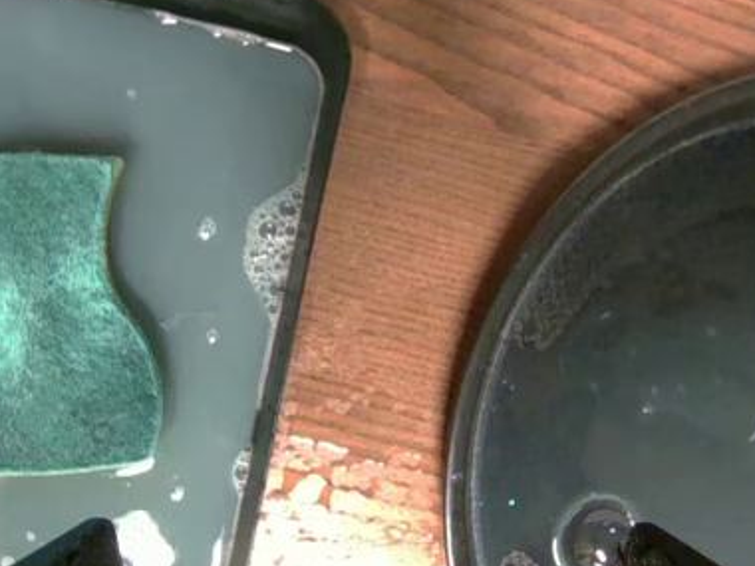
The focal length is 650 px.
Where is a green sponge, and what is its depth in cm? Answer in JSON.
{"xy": [38, 312], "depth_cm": 22.3}
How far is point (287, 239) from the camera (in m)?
0.263
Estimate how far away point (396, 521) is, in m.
0.280
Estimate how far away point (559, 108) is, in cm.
28.0
